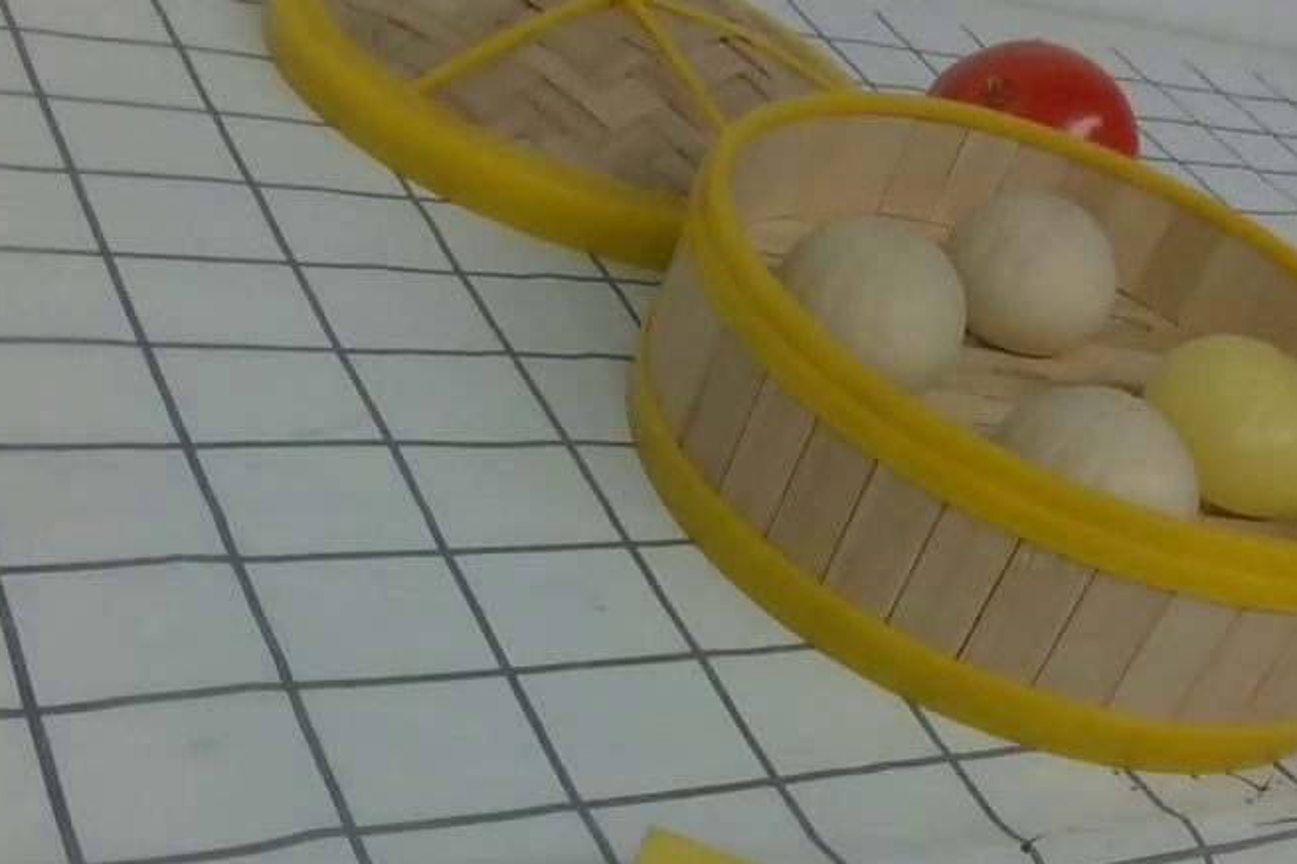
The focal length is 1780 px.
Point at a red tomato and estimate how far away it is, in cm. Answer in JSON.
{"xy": [1033, 80], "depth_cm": 57.9}
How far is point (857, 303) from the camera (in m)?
0.44
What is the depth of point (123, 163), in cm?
48.2
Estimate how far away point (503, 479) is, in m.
0.43
